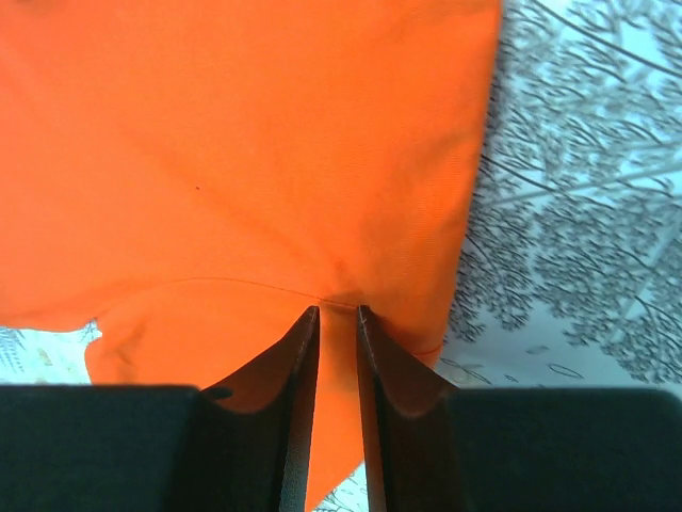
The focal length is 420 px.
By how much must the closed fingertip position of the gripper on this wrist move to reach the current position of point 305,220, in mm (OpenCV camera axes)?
(-12, -34, 1)

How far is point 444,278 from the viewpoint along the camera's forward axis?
12.9 cm

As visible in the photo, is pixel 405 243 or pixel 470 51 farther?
pixel 405 243

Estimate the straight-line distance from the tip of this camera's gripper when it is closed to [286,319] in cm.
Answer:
3.5

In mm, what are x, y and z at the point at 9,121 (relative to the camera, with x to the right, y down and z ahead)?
(-175, -74, 218)

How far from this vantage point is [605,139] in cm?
9.5

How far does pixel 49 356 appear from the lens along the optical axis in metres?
0.33

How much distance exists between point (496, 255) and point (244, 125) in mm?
95

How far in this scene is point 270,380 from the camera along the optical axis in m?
0.08

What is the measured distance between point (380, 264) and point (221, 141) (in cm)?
7.5

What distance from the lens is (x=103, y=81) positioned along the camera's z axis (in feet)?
0.57

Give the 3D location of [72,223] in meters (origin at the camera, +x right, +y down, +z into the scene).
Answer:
(-0.149, -0.021, 0.230)

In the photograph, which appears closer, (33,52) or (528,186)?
(528,186)

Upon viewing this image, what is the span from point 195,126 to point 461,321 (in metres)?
0.12

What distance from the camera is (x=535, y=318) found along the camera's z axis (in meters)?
0.12

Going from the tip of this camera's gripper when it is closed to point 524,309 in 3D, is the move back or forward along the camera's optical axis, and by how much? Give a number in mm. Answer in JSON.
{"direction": "back", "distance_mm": 29}

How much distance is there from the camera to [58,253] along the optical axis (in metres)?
0.25

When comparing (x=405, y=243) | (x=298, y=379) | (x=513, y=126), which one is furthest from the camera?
(x=405, y=243)

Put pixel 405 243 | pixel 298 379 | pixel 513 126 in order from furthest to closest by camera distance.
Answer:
pixel 405 243, pixel 513 126, pixel 298 379

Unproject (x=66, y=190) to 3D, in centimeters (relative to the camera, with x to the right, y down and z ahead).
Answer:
(-14.7, -3.8, 22.1)

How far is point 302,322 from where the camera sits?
0.12 metres

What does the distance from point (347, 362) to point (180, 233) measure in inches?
3.73

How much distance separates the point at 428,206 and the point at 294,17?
0.219ft

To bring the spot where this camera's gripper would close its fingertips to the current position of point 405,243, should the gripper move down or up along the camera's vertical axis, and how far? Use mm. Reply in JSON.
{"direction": "up", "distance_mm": 24}

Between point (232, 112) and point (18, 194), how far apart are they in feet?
0.59

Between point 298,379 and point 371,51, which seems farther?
point 371,51

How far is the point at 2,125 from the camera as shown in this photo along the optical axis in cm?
22.3
